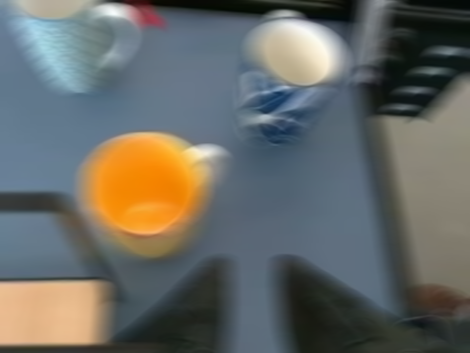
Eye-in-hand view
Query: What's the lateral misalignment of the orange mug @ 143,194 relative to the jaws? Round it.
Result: 0.08m left.
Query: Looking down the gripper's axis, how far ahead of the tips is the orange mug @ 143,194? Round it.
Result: 0.23m.
